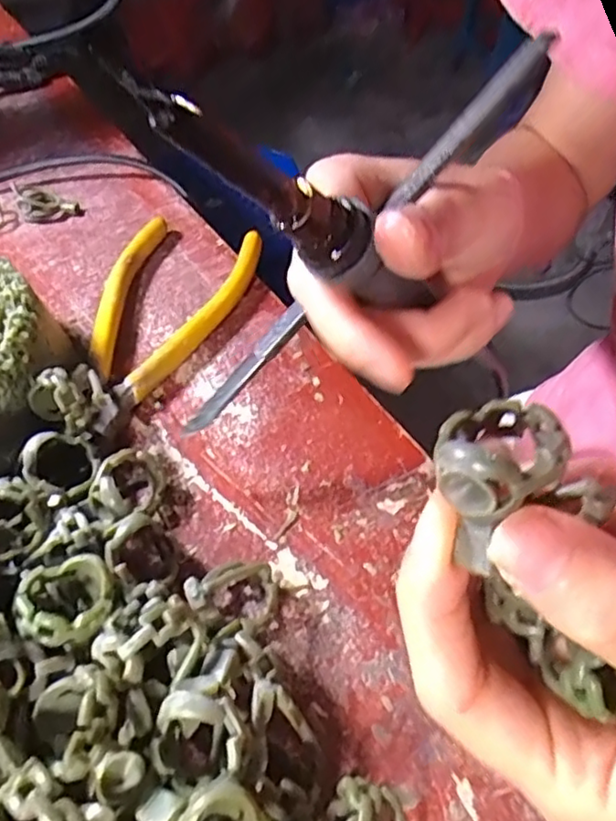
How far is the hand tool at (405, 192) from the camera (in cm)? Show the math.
Edge pixels: (552, 33), (200, 430)
Actual size parallel to the image plane ~ 16.7 cm
Size in pixels = sqrt((552 - 200)**2 + (430 - 33)**2) = 531 px
Focal length ~ 640 px
Depth = focal length * actual size / size in pixels = 640 * 16.7 / 531 = 20.1 cm
